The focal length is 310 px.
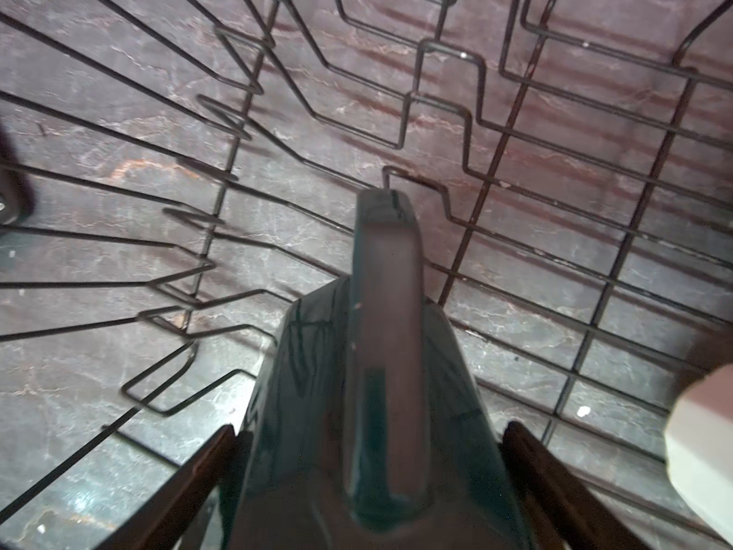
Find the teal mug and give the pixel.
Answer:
(310, 381)

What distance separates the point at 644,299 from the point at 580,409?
73 millimetres

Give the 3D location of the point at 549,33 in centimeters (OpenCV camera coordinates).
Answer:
(10.7, -13.3, 17.8)

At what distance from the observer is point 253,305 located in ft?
0.71

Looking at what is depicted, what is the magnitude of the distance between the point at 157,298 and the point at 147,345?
0.04 metres

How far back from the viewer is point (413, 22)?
0.19 meters

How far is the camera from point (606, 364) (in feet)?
0.62

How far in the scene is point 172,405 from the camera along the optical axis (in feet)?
0.76

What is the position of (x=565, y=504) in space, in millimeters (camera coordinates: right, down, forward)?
(40, 43, 63)

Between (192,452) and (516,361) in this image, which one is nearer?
(516,361)

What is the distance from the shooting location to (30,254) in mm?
239

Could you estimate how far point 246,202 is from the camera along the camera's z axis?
0.697 feet

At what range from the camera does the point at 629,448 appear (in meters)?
0.19

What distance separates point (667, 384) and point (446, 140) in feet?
0.63

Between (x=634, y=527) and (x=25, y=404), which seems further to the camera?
(x=25, y=404)

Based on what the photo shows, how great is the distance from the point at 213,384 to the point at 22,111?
24.6 cm

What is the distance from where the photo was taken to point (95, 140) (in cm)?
22.5

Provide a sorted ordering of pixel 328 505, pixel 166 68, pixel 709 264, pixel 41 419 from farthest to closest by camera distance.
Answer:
pixel 41 419 > pixel 166 68 > pixel 709 264 > pixel 328 505
